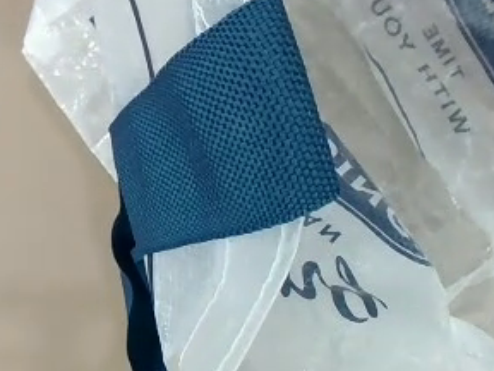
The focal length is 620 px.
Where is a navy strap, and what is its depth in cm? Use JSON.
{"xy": [222, 143], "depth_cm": 11.1}
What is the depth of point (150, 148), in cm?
12.7
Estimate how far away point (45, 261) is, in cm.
33.5
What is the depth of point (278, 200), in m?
0.11
